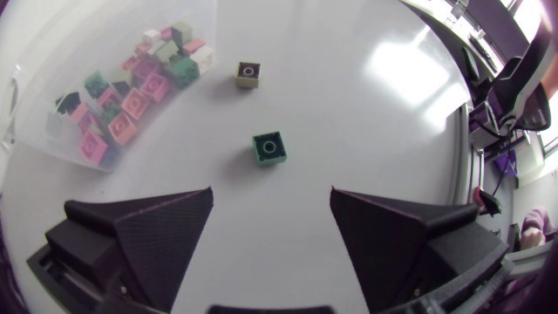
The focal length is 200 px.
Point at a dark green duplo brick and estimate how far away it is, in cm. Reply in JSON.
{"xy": [270, 153], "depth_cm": 21.3}
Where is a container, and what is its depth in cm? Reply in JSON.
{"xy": [120, 52], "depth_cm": 12.0}
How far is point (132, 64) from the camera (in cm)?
14.5
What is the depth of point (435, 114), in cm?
29.1
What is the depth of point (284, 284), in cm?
17.6
